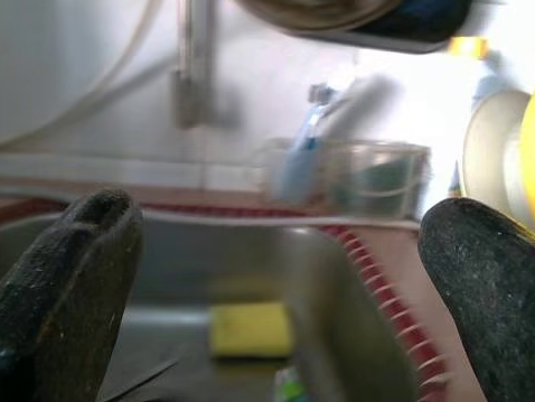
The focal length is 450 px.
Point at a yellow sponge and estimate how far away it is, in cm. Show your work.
Location: (251, 329)
Edges: (210, 330), (290, 330)
Span in the image = 290 − 210 = 80 px
Real span ≈ 9.6 cm
Distance = focal length × real span / span in the image = 450 × 9.6 / 80 = 54.0 cm
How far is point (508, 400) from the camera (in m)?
0.073
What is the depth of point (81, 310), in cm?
6.8
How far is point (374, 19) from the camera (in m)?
0.539
